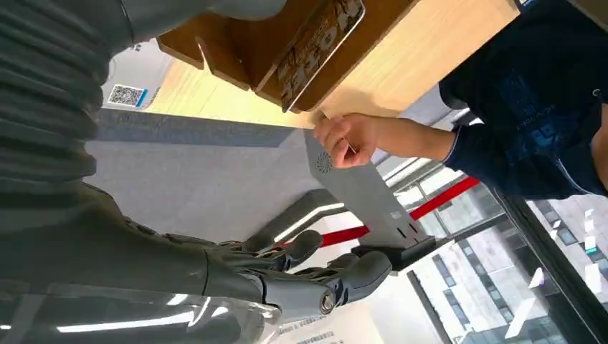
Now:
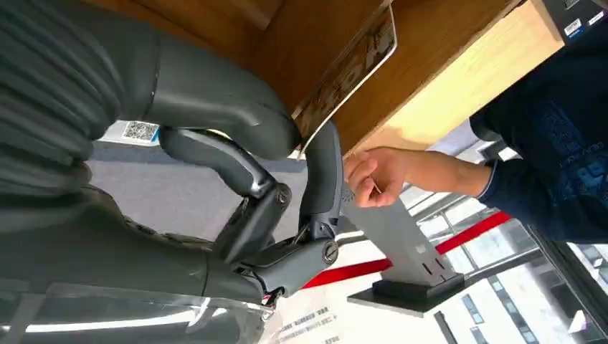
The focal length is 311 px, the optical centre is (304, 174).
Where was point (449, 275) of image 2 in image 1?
[422, 238]
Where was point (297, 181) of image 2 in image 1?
[276, 157]
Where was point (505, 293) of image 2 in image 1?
[475, 256]
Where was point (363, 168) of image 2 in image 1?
[337, 130]
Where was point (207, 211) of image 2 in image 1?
[187, 189]
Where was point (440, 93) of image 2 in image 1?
[408, 59]
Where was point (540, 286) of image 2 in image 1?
[506, 248]
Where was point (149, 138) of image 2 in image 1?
[134, 103]
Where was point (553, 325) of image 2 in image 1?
[516, 283]
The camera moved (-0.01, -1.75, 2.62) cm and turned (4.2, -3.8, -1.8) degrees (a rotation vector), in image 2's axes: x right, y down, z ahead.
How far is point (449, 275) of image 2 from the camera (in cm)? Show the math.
In image 1: (422, 238)
Lens distortion: small
Corrected for the turn = (422, 238) rotated by (-4.2, 3.8, 1.8) degrees = (446, 269)
Shift in y = 269 − 275 = -6 px, too small to triangulate
Depth ≈ 111.9 cm
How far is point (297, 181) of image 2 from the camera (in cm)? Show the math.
In image 1: (276, 157)
Lens distortion: small
Corrected for the turn = (276, 157) rotated by (-4.2, 3.8, 1.8) degrees = (297, 179)
Shift in y = 179 − 181 = -2 px, too small to triangulate
Depth ≈ 233.3 cm
